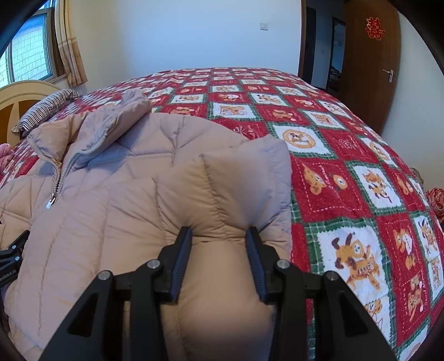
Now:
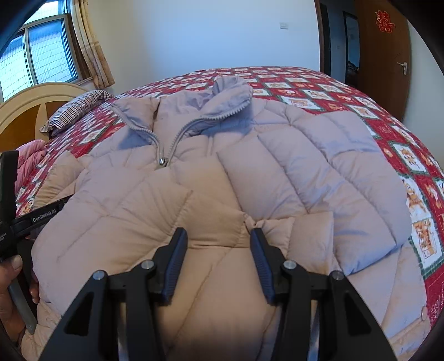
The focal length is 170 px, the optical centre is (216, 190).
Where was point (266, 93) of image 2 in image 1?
[201, 100]
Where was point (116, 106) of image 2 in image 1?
[31, 137]
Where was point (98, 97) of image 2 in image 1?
[67, 96]
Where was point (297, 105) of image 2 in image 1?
[225, 114]
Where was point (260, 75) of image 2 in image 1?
[215, 78]
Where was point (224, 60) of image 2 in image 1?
[197, 60]
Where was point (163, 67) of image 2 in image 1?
[136, 66]
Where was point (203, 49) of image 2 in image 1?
[177, 48]
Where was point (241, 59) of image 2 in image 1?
[215, 59]
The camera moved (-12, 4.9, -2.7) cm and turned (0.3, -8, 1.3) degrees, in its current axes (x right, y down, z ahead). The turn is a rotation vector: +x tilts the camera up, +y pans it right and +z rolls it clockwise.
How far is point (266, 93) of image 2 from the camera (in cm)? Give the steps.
Match in image 1: (201, 100)
Lens distortion: too large to triangulate
Estimated depth ≈ 37.2 cm
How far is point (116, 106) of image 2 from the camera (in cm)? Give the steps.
Match in image 1: (31, 137)
Lens distortion: too large to triangulate
Estimated depth ≈ 19.4 cm
